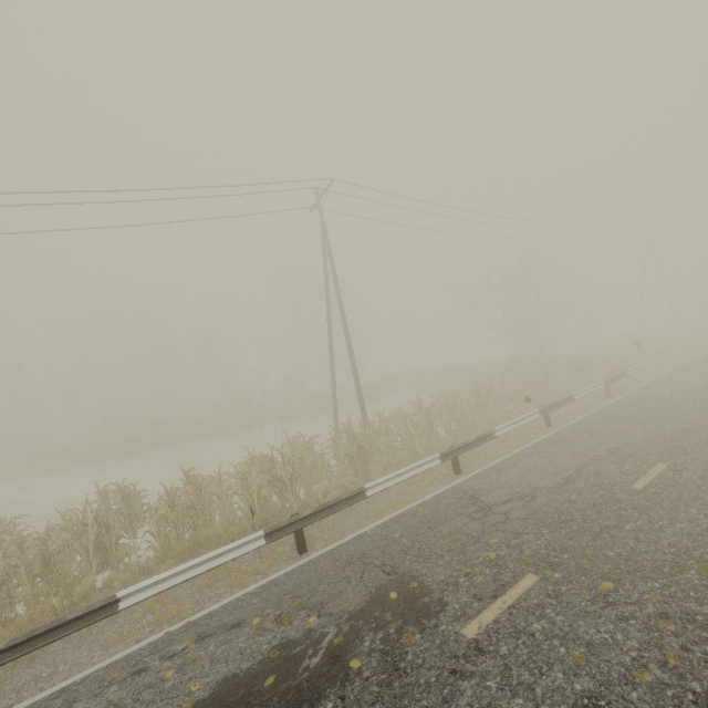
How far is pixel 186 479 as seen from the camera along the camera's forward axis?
11.3 m

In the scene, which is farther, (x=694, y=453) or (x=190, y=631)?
(x=694, y=453)

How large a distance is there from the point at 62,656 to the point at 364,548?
5.42 metres

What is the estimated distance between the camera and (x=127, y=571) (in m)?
8.74

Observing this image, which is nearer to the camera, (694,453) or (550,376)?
(694,453)

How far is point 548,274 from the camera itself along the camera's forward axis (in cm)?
3453

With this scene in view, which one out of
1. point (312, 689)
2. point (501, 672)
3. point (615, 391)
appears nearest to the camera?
point (501, 672)

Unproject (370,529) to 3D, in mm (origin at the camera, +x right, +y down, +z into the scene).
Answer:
(358, 3914, 7902)

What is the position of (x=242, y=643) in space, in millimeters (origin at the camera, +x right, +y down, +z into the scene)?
(-1617, 4207, 5148)

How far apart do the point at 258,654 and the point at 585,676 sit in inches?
157

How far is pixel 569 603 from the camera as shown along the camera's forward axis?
15.2 feet

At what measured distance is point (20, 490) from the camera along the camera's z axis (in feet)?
78.6

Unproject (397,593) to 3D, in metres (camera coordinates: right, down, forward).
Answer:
(0.68, 3.71, 5.48)

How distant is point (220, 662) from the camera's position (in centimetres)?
488

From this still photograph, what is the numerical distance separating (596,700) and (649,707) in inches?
16.8

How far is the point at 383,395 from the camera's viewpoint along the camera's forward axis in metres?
33.7

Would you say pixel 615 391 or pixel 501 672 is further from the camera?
pixel 615 391

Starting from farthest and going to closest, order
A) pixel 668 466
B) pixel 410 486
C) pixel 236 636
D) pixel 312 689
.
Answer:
pixel 410 486, pixel 668 466, pixel 236 636, pixel 312 689

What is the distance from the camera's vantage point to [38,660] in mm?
6031

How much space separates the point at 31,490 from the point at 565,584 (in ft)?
101

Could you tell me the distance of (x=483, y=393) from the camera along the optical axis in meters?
16.9
